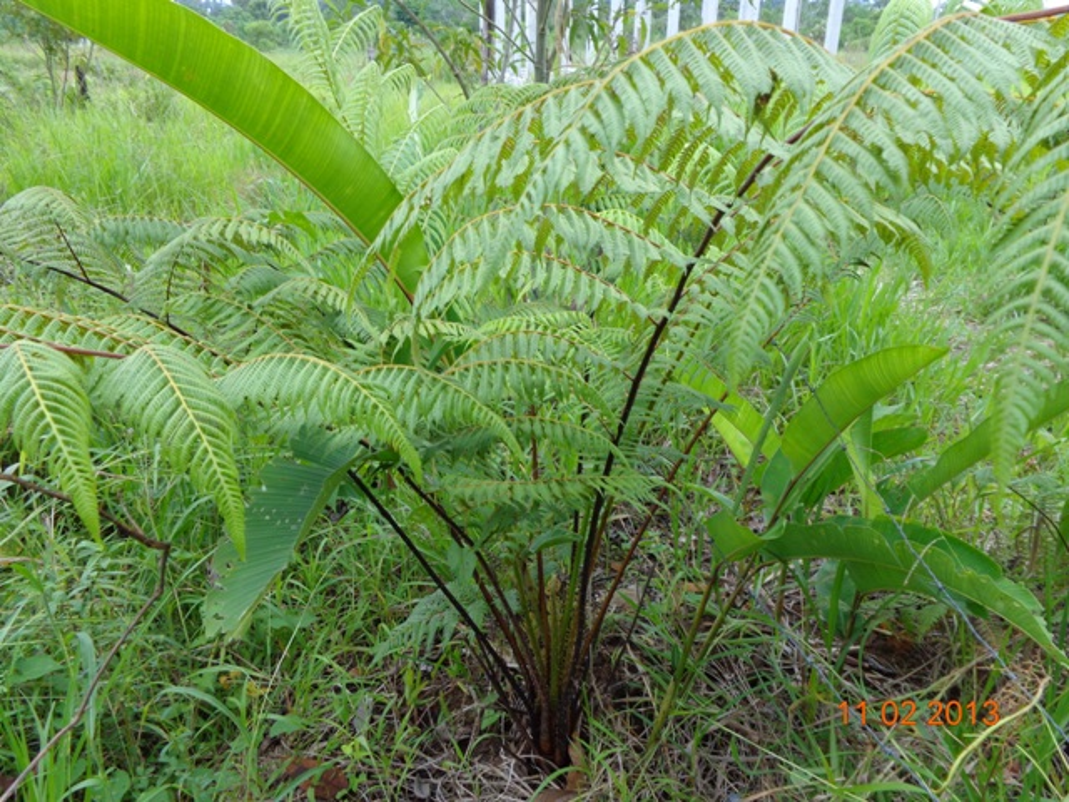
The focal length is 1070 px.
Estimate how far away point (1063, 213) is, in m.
0.965
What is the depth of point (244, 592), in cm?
152.9
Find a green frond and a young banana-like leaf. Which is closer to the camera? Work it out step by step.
Green frond: pixel (876, 154), depth ≈ 116.8 cm
Young banana-like leaf: pixel (276, 525), depth ≈ 154.3 cm
Comparison: 116.8 < 154.3
Closer to the camera: green frond
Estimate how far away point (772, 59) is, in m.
1.193
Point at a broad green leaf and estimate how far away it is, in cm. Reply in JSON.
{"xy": [916, 568], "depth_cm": 144.1}
